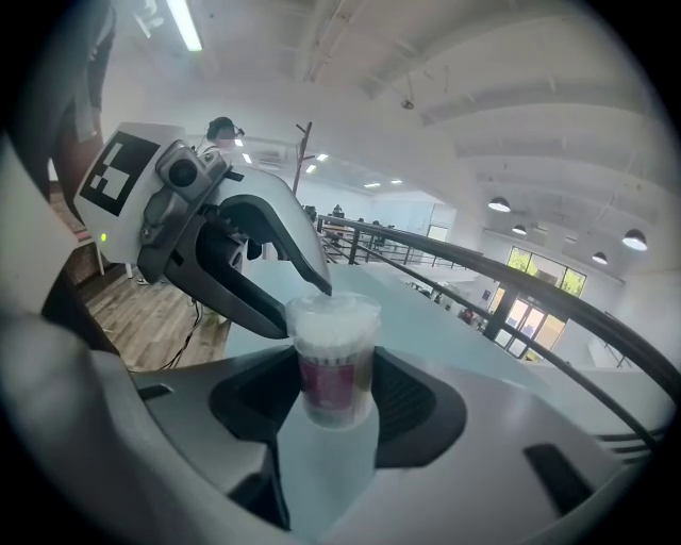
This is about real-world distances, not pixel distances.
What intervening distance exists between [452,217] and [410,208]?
4.959 ft

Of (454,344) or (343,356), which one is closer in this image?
(343,356)

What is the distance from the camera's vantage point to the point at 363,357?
0.072 metres

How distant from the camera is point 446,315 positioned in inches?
20.40

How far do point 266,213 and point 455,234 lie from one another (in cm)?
638.9

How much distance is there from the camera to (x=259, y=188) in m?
0.085

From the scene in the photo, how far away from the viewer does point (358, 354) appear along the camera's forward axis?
6.9cm

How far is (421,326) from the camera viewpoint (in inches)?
17.20

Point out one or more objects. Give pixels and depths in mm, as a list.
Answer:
- cotton swab container (335,377): 68 mm

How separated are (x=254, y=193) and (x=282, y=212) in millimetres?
22

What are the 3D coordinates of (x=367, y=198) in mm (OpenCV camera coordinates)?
(1070, -2737, 5871)

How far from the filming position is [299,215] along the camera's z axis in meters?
0.091

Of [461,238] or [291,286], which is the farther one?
[461,238]

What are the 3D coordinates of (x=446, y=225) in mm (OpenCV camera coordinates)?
(3619, -1502, 4787)

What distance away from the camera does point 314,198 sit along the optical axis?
541.2 centimetres

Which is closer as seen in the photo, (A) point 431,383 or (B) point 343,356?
(A) point 431,383

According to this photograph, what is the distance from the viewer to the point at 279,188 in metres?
0.088

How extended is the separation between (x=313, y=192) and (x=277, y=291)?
5.651m
